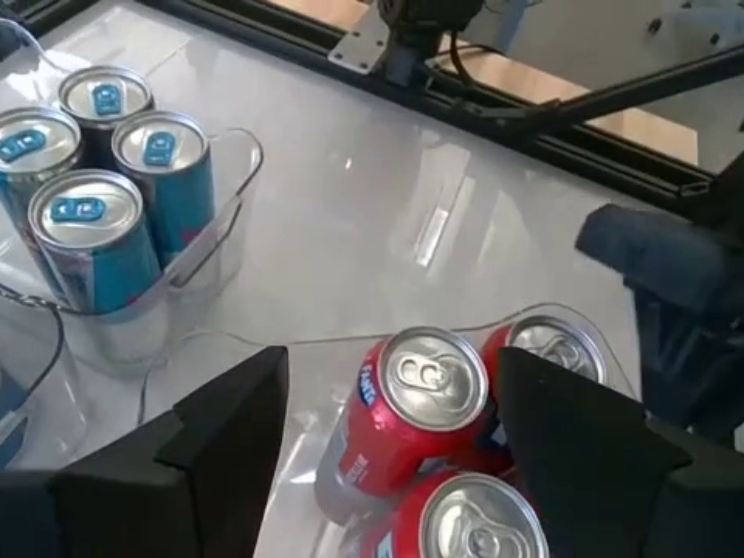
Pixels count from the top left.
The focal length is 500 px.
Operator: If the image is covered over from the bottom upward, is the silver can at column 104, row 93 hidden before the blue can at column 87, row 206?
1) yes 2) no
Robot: 2) no
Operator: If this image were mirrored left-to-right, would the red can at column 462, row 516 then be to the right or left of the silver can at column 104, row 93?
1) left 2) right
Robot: 1) left
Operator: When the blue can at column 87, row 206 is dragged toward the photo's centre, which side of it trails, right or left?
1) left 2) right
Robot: 1) left
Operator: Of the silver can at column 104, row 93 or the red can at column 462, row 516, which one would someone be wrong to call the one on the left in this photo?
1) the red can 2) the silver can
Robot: 1) the red can
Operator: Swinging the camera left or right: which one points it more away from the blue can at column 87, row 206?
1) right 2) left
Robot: 1) right
